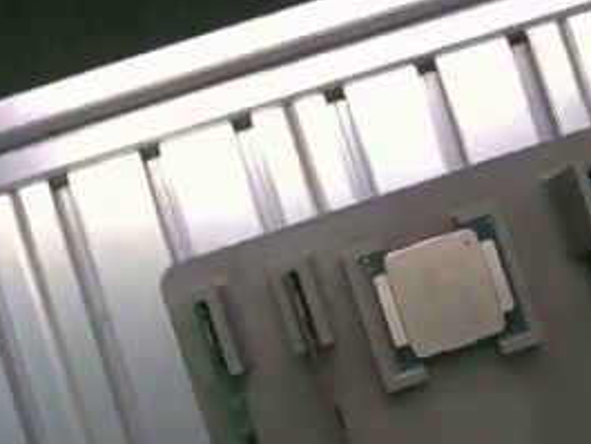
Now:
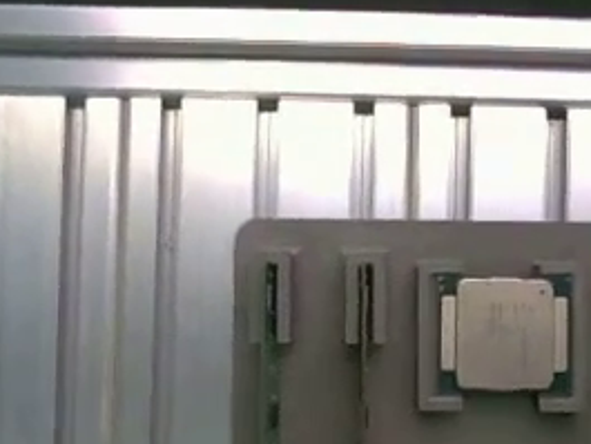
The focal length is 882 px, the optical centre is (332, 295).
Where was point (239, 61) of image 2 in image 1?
[111, 119]
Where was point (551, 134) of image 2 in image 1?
[429, 88]
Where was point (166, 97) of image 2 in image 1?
[51, 177]
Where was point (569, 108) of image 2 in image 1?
[436, 57]
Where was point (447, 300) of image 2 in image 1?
[379, 280]
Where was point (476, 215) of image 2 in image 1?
[383, 188]
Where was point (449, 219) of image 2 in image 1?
[359, 202]
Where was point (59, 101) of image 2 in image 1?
out of view
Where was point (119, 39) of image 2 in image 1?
out of view
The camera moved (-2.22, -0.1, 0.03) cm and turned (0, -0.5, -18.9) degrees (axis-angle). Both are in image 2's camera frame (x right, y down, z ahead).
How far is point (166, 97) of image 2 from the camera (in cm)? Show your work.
In image 1: (51, 177)
Lens distortion: small
Without the rotation = (51, 177) rotated by (0, 0.5, 18.9) degrees = (112, 94)
Parallax in x = 112 - 166 = -54 px
Pixels from centre = 112 - 332 = -220 px
Depth = (focal length × move right - pixels from centre × move ahead) / parallax = (882 × (-2.22) - (-220) × 0.03) / (-54) = (-1958.04 - (-6.6)) / (-54) = -1951.44 / (-54) = 36.1 cm
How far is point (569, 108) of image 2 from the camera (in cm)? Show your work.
In image 1: (436, 57)
Lens distortion: small
Without the rotation = (436, 57) rotated by (0, 0.5, 18.9) degrees = (515, 105)
Parallax in x = 515 - 569 = -54 px
Pixels from centre = 515 - 332 = 183 px
Depth = (focal length × move right - pixels from centre × move ahead) / parallax = (882 × (-2.22) - 183 × 0.03) / (-54) = (-1958.04 - 5.49) / (-54) = -1963.53 / (-54) = 36.4 cm
